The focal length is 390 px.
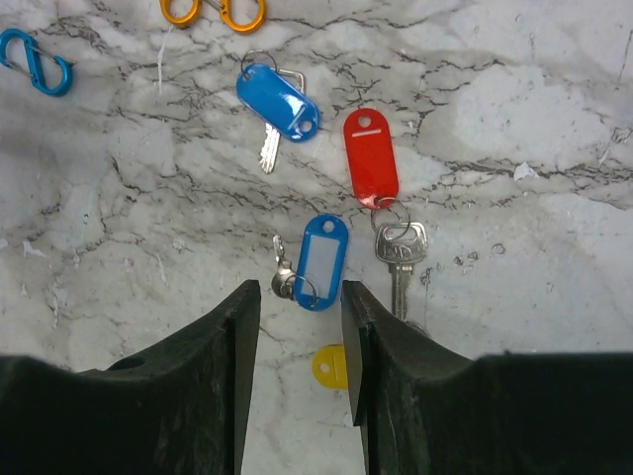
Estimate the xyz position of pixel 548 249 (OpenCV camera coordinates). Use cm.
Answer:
(10.6, 0.5, 17.9)

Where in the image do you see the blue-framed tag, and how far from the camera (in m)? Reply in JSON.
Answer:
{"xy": [321, 260], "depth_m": 0.195}

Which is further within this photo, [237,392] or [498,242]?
[498,242]

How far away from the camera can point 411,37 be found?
0.606 feet

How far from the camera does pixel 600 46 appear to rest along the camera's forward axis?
0.558ft

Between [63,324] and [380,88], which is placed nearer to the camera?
[380,88]

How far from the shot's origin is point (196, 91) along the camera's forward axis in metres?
0.207

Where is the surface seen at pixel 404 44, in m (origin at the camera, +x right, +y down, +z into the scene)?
(0.041, -0.094, 0.185)

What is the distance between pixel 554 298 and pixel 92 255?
24.6 centimetres

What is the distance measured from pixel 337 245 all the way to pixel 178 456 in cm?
13.6

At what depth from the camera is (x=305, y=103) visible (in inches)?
7.55

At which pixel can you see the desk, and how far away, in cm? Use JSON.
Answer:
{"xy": [514, 120], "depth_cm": 17.8}

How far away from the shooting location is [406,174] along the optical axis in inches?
7.43

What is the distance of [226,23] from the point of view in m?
0.201

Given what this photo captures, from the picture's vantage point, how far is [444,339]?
0.190 metres

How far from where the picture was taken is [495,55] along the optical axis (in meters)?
0.178

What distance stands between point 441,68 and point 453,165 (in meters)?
0.046

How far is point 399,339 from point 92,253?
0.203 m

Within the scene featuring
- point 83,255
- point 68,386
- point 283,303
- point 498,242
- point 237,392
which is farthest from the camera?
point 83,255
